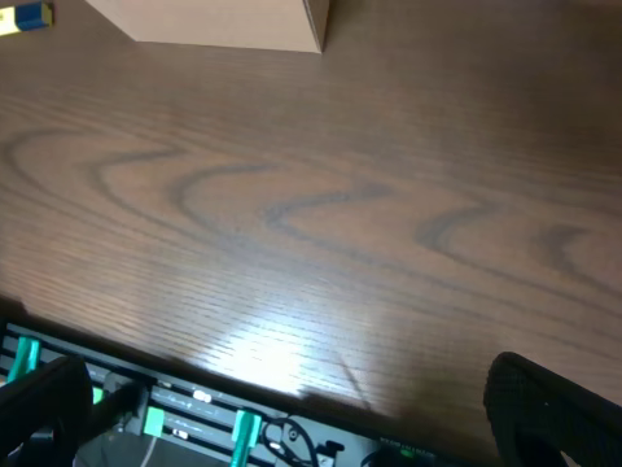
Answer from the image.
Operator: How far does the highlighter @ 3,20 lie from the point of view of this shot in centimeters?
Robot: 41.2 cm.
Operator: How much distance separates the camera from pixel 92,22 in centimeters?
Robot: 41.4 cm.
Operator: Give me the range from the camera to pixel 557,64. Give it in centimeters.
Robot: 35.3 cm.
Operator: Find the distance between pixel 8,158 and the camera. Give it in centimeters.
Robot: 42.7 cm.
